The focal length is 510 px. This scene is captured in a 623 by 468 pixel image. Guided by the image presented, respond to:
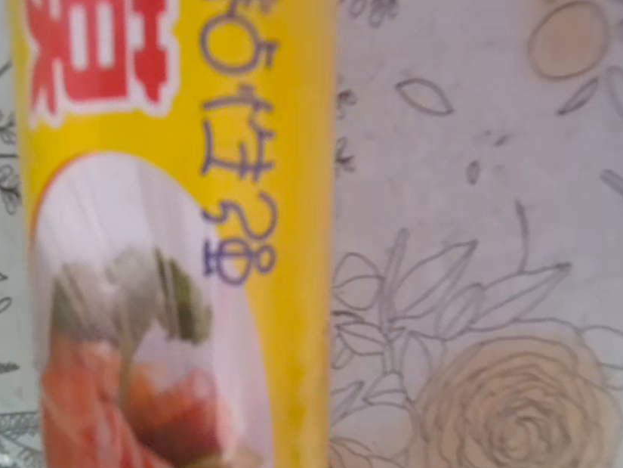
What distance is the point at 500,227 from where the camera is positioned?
0.340 ft

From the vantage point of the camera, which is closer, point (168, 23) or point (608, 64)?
point (168, 23)

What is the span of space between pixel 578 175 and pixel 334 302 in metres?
0.05

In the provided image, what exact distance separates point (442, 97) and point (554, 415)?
60 millimetres

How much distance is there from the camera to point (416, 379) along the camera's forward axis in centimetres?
10.2

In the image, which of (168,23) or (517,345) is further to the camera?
(517,345)

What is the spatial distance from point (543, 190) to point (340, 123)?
38 mm

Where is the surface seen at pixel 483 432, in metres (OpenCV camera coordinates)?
(0.032, 0.036, 0.105)

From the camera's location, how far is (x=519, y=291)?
4.14 inches

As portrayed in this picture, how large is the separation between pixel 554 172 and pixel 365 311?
0.04 metres

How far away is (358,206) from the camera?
3.84 inches

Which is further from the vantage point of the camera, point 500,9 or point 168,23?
point 500,9

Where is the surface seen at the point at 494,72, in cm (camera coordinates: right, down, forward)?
(2.9, -2.4, 10.2)

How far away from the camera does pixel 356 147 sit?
0.10m

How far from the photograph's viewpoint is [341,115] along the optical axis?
0.315 ft

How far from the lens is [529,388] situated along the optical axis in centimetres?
10.7

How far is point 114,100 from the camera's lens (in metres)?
0.06

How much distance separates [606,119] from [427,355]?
0.05 m

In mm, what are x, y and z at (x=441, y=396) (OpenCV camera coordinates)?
(23, 29, 103)

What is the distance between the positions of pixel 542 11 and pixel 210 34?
0.203 ft

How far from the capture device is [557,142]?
105 millimetres
